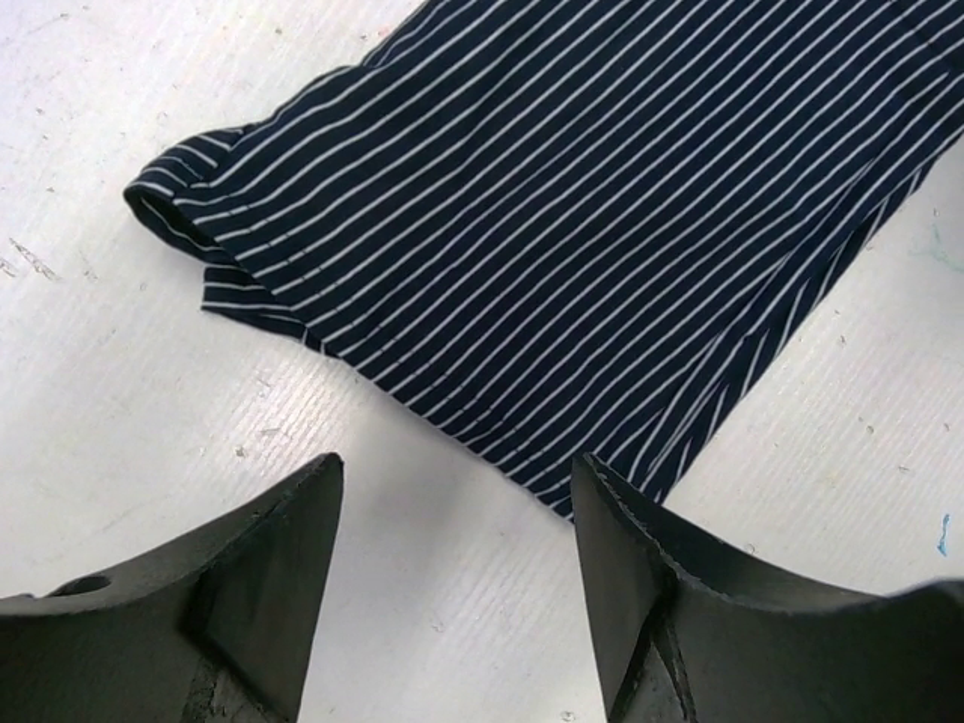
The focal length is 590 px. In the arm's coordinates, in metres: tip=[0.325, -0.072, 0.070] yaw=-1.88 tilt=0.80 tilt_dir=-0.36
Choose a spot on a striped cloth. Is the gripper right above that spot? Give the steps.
Striped cloth: pixel (561, 219)
Spot straight below the gripper: (458, 429)
Gap right in the image ≈ 0.035 m
Gap up in the image ≈ 0.072 m
Image right, in the arm's axes = (cos(yaw), sin(yaw)) = (cos(-1.88), sin(-1.88)) = (-0.304, -0.953)
Image up, in the arm's axes = (-sin(yaw), cos(yaw)) = (0.953, -0.304)
Move = gap right * image right + gap up * image up = 0.035 * (-0.304, -0.953) + 0.072 * (0.953, -0.304) = (0.058, -0.055) m
Target = tip + move = (0.325, -0.072) + (0.058, -0.055) = (0.383, -0.127) m
Distance to move = sqrt(0.058^2 + (-0.055)^2) = 0.080 m
Lined up (within 0.02 m)? 0.080 >= 0.02, so no
